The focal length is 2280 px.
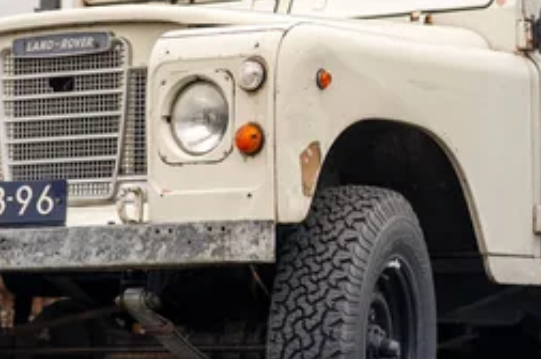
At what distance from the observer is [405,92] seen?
26.3ft

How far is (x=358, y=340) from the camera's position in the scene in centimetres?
760

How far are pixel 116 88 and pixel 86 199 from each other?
1.34ft

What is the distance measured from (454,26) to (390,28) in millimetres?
495

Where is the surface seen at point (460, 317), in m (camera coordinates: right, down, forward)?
(0.77, 0.56, 9.19)

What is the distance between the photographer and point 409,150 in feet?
28.1

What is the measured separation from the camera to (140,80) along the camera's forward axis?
8.08m

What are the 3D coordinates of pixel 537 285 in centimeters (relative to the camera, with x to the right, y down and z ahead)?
(106, 42, 906)

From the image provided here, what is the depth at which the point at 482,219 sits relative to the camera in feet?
27.8

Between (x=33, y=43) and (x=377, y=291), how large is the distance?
1.55 m

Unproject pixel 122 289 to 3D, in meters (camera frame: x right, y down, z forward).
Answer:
(-0.52, 0.39, 8.11)

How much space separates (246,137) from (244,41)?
332mm

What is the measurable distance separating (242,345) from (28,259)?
2.69 ft

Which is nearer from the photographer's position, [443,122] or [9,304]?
[443,122]

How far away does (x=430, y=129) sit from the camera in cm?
816

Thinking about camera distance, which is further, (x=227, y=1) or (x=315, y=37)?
(x=227, y=1)

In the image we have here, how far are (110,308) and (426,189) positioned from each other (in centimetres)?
133

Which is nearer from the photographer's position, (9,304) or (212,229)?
(212,229)

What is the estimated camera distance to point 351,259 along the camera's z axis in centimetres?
763

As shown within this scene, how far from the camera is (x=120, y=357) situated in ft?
28.5

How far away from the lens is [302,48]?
7552mm
